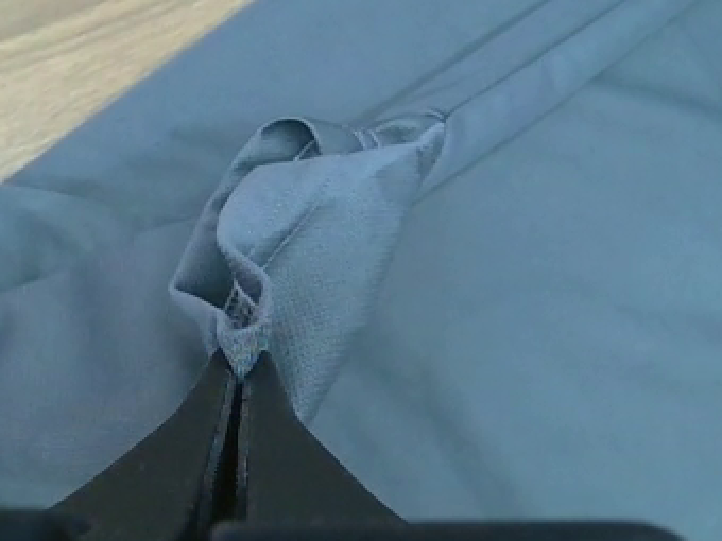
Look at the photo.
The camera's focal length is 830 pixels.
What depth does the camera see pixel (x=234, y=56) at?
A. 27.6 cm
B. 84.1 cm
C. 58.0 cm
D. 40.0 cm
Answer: A
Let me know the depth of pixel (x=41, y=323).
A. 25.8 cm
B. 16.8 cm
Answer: A
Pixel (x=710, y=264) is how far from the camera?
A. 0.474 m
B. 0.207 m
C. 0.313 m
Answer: C
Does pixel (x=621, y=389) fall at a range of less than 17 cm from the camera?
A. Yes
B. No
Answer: B
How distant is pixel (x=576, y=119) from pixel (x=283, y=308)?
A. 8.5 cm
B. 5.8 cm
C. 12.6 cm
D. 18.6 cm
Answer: D
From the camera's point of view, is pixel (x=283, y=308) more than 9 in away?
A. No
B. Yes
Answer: A
